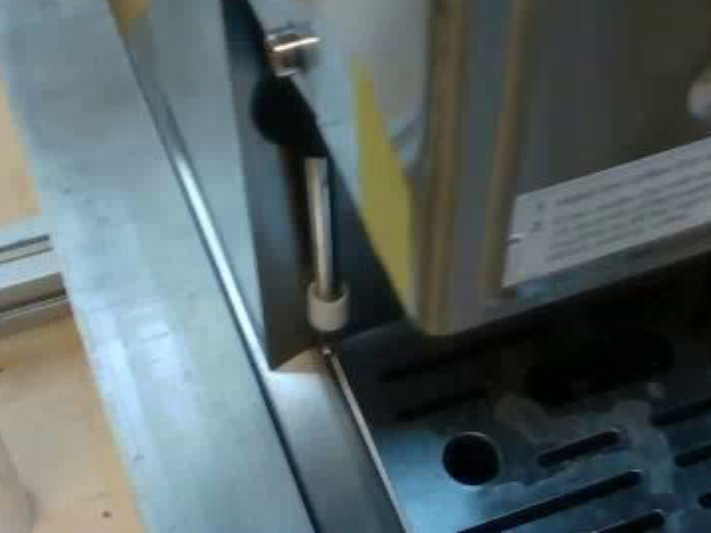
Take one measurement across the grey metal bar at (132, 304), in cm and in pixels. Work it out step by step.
Physical size ≈ 5.0 cm
Endpoints: (77, 322), (217, 278)
Size in pixels = √((217 - 77)² + (322 - 278)²) = 147 px
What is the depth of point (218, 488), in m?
0.387
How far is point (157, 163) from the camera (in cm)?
45.3
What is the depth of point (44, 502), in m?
0.438
